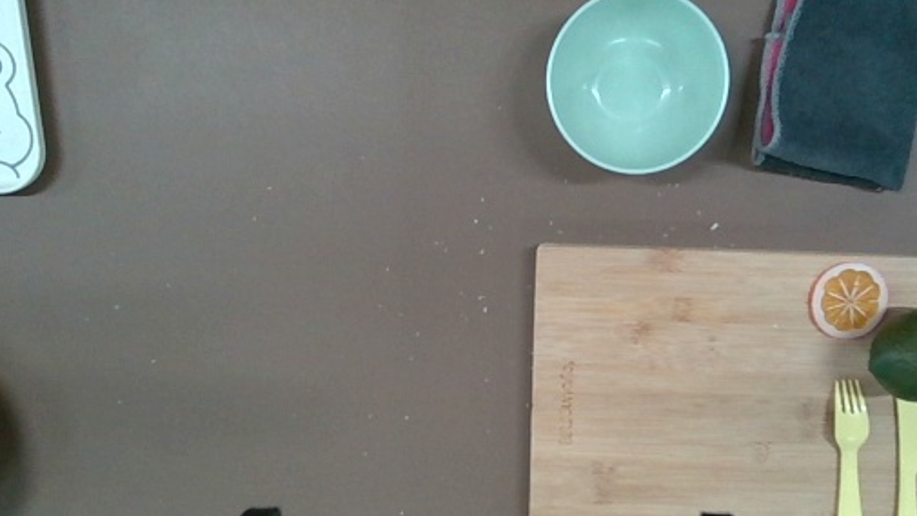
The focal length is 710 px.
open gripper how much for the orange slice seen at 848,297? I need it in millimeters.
56
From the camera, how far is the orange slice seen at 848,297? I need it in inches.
20.3
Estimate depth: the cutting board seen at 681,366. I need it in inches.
21.0
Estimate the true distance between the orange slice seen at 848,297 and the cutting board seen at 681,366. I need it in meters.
0.133
